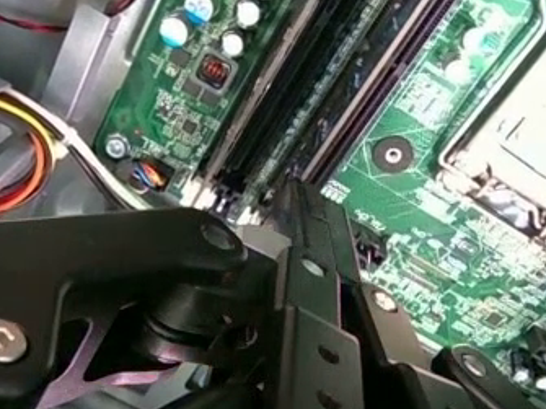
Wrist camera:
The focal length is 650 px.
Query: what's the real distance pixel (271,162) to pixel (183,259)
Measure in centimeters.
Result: They're about 9.3 cm apart.
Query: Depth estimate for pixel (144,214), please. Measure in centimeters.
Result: Roughly 11.0 cm.
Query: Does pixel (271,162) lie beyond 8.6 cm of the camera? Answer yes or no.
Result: yes
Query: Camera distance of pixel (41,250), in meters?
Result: Its depth is about 0.090 m.
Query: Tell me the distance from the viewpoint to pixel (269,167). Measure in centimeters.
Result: It's 19.5 cm away.
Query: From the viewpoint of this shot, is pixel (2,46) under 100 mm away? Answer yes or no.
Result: no
